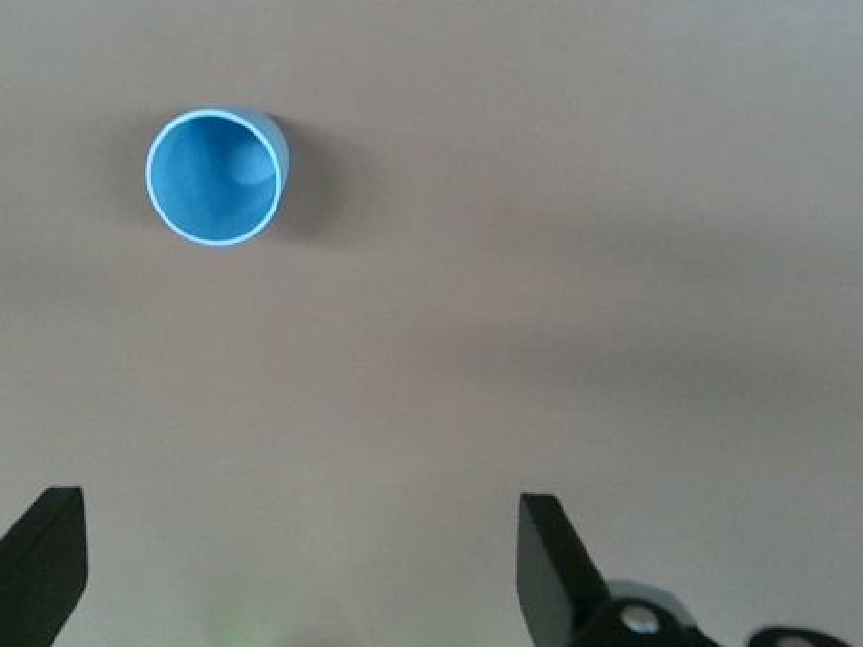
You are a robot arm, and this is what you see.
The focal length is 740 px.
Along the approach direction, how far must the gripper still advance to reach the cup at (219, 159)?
37.0 cm.
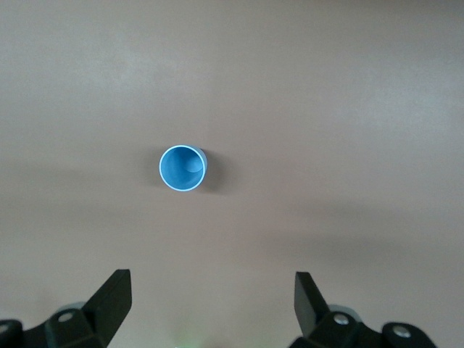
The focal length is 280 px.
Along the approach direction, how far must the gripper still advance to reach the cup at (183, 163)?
41.7 cm.
